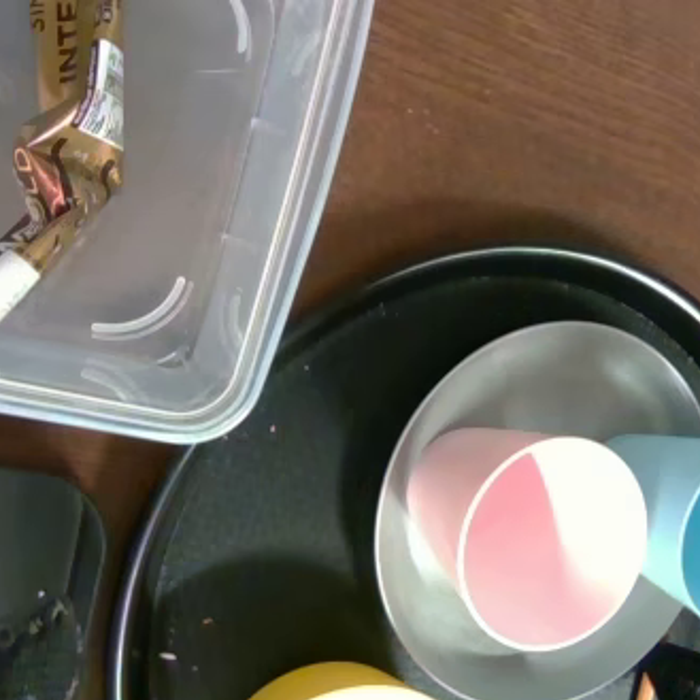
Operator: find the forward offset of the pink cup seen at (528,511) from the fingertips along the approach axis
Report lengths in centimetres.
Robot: 14.0 centimetres forward.
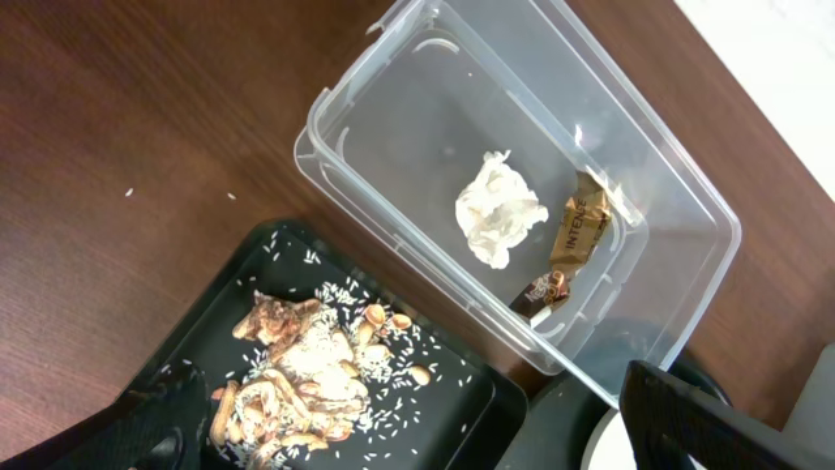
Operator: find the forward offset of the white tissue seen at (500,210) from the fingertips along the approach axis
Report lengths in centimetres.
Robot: 25.0 centimetres forward.
